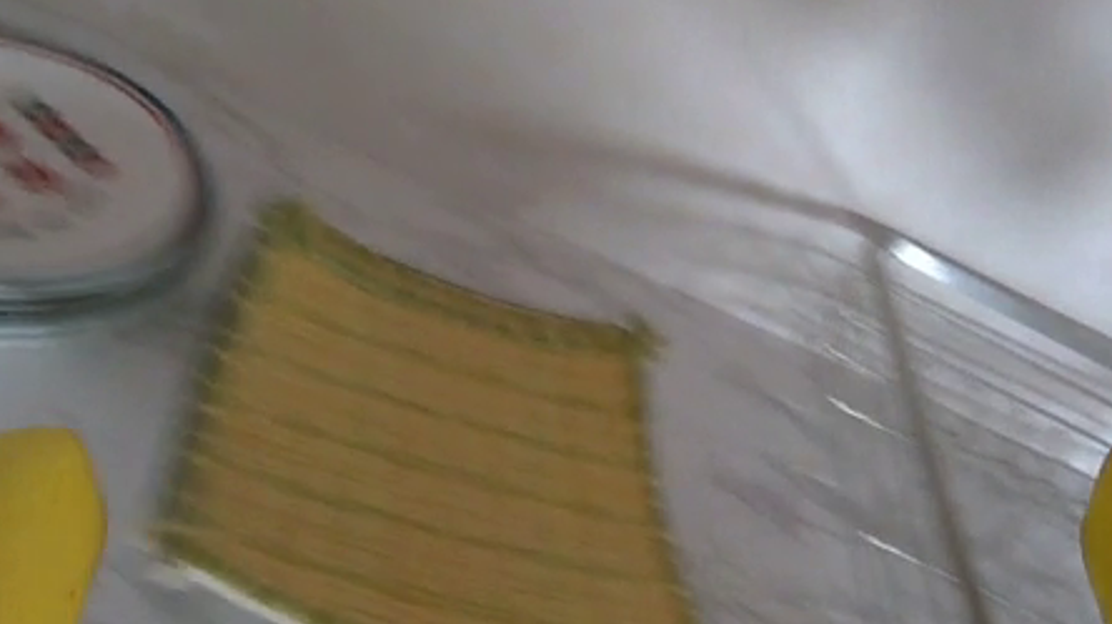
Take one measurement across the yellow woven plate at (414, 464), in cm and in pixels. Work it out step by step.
True size: about 21.6 cm
Edges: (201, 381), (668, 548)
Size in pixels = sqrt((668 - 201)^2 + (548 - 381)^2) = 496 px
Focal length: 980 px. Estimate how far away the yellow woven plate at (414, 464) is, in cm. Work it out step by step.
Distance from the camera = focal length * true size / size in pixels = 980 * 21.6 / 496 = 42.7 cm
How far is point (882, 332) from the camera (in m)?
0.69
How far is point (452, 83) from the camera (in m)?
0.61
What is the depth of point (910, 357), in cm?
70.6
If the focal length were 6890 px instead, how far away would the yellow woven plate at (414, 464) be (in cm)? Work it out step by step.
Distance from the camera = focal length * true size / size in pixels = 6890 * 21.6 / 496 = 300.0 cm
